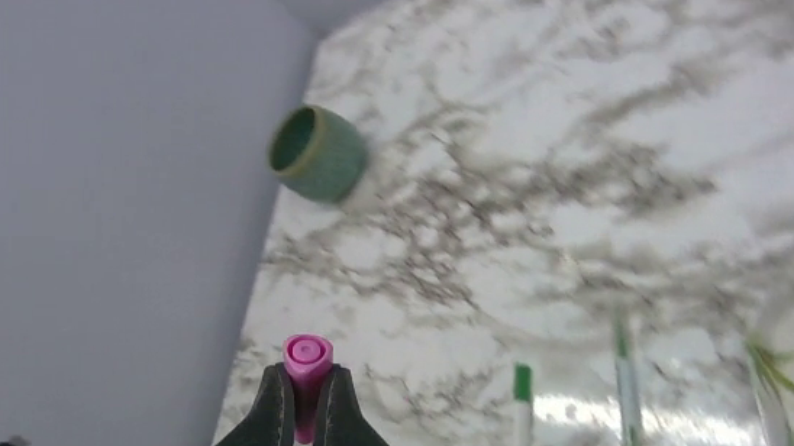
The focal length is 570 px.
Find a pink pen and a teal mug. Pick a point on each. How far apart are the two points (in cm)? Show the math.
Pink pen: at (306, 352), depth ≈ 13.5 cm
Teal mug: at (319, 154), depth ≈ 64.1 cm
Offset in the image plane ≈ 18.5 cm
Depth offset = 64.1 − 13.5 = 50.6 cm
Straight-line distance = √(offset in the image plane² + depth offset²) = √(18.5² + 50.6²) = 53.9 cm
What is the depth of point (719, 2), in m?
0.439
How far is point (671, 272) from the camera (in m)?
0.404
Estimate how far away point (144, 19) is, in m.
0.712
